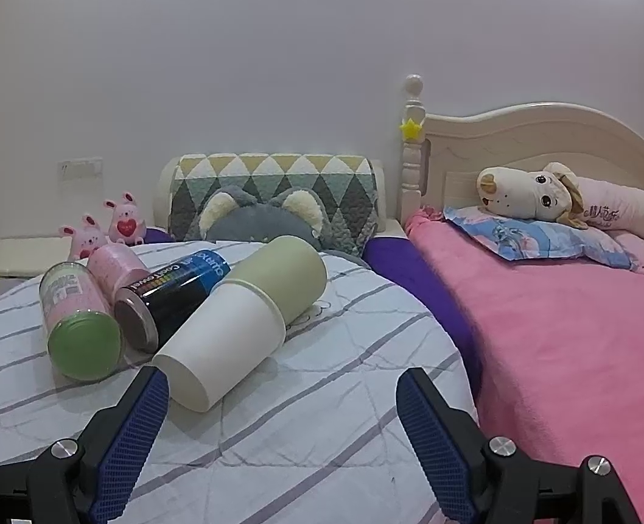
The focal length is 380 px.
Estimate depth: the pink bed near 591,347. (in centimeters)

58.0

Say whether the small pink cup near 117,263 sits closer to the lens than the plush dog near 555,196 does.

yes

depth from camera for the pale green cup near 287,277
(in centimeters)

33.4

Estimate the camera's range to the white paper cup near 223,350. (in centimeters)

23.9

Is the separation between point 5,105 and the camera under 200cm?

yes

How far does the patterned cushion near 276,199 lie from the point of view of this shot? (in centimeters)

106.4

